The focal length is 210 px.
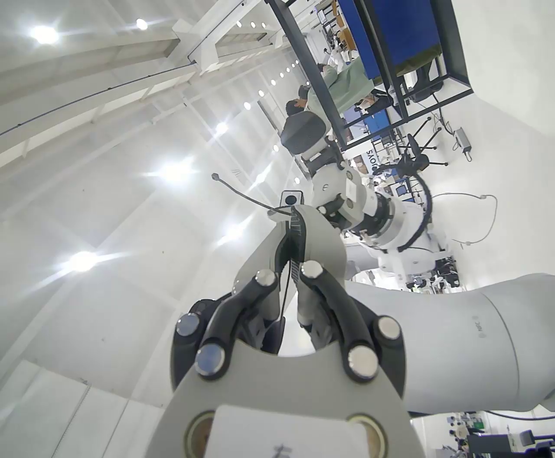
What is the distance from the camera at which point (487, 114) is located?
1708 mm

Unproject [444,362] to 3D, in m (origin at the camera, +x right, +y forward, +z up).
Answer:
(0.280, 0.331, -0.241)

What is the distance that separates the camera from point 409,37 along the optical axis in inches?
45.38

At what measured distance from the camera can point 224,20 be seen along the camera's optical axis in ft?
11.946

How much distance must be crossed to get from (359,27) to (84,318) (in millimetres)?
3277

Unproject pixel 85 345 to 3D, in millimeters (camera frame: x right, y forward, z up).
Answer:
(-1831, 1732, -1156)

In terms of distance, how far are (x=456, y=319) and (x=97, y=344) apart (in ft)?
8.984

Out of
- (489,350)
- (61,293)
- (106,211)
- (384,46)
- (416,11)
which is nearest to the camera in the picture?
(489,350)

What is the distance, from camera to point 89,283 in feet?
6.174

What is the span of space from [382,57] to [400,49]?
43.3cm

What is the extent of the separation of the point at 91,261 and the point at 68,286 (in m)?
0.296

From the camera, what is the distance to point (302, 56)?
0.995 metres

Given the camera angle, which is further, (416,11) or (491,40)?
(416,11)

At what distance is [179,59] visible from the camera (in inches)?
154.61

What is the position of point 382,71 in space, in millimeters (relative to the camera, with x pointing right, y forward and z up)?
(619, 1199, 916)

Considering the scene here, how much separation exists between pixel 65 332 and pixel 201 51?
4.952 m

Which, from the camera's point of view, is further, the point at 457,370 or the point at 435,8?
the point at 435,8

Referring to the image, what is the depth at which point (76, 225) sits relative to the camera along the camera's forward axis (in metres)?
1.918

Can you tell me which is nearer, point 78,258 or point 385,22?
point 385,22

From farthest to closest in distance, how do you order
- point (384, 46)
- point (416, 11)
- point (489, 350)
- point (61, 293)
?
point (61, 293) → point (416, 11) → point (384, 46) → point (489, 350)

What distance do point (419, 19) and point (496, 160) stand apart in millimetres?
1544

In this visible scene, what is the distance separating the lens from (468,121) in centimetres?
214.0

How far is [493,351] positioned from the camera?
307mm
